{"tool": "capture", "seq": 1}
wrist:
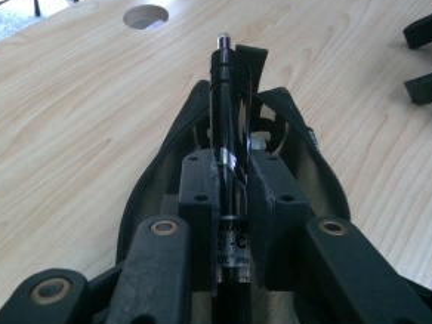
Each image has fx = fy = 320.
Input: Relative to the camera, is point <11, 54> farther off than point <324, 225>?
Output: yes
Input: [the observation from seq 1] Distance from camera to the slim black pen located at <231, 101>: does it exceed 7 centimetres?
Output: yes
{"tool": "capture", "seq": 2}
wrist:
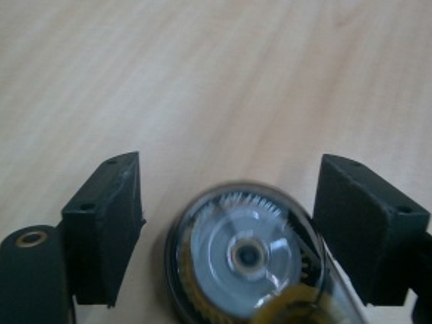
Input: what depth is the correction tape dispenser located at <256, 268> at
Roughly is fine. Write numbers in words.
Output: eight centimetres
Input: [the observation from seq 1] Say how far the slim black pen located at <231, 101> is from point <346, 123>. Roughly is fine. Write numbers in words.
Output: seventeen centimetres
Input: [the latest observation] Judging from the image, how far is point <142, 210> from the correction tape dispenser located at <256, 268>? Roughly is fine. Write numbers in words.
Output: five centimetres
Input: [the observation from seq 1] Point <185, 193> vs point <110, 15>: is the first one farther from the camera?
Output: no
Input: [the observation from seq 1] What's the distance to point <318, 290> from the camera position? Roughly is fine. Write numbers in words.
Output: seven centimetres
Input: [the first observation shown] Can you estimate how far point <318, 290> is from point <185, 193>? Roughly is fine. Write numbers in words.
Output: four centimetres
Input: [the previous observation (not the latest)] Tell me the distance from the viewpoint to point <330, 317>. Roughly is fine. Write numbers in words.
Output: six centimetres
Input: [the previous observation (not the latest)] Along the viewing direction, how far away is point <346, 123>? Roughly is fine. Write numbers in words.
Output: twenty-six centimetres
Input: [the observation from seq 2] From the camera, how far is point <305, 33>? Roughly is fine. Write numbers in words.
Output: sixteen centimetres
